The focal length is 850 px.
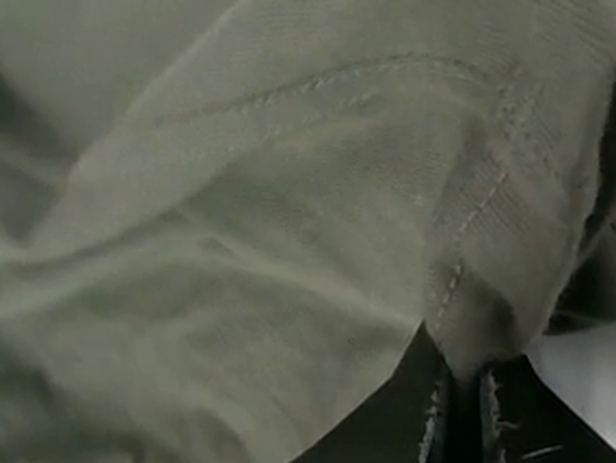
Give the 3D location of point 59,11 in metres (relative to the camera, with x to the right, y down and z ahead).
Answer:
(-0.058, -0.052, 0.219)

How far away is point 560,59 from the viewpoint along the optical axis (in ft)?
0.371

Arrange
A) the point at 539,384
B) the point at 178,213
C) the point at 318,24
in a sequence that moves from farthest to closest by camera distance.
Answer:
the point at 178,213, the point at 318,24, the point at 539,384

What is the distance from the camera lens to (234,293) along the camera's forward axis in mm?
190

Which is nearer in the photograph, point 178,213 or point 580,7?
point 580,7

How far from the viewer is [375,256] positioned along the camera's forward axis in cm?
15.0

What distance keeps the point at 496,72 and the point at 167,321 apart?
11.6 centimetres

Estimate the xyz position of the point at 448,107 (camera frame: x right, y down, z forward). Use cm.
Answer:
(2.1, -1.8, 12.5)

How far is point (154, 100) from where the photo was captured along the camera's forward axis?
0.179 meters

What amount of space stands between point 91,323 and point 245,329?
0.195 ft

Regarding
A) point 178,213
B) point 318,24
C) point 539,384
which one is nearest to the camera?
point 539,384

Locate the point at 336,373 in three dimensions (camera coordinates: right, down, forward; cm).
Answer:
(0.6, 2.8, 17.0)

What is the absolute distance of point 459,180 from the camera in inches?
4.83

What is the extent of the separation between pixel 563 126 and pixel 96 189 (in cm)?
12.2

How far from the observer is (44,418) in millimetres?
251

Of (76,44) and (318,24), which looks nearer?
(318,24)

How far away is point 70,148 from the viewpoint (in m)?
0.230

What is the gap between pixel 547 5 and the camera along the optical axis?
0.376 ft

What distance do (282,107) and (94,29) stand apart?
79 millimetres

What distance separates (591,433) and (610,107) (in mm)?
50

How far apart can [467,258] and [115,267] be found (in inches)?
4.56

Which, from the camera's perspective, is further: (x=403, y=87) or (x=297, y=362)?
(x=297, y=362)

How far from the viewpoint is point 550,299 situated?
117 millimetres
